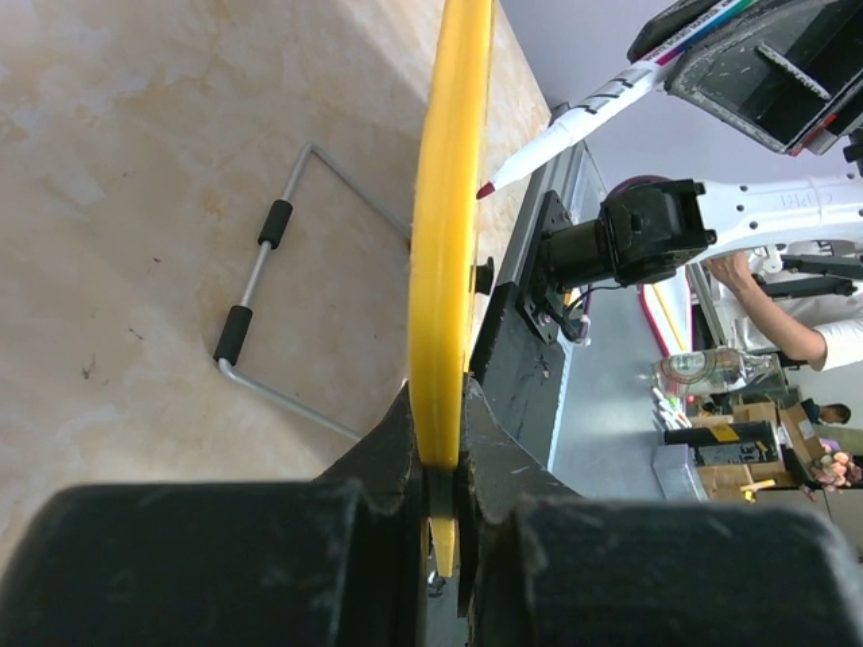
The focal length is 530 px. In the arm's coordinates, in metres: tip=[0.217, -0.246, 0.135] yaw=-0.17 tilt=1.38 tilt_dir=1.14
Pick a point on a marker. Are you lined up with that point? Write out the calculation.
Marker: at (645, 74)
Going straight down, the gripper lands at: (208, 437)
Offset right in the image ~ 0.023 m
Offset up in the image ~ 0.097 m
Image right, in the arm's axes = (cos(yaw), sin(yaw)) = (cos(-0.17), sin(-0.17)) = (0.986, -0.169)
Image up, in the arm's axes = (-sin(yaw), cos(yaw)) = (0.169, 0.986)
Move = offset right * image right + offset up * image up = 0.023 * (0.986, -0.169) + 0.097 * (0.169, 0.986) = (0.039, 0.092) m
Target = tip + move = (0.217, -0.246) + (0.039, 0.092) = (0.256, -0.154) m
Length of the move = sqrt(0.039**2 + 0.092**2) = 0.100 m
Lined up (within 0.02 m)? 0.100 >= 0.02, so no
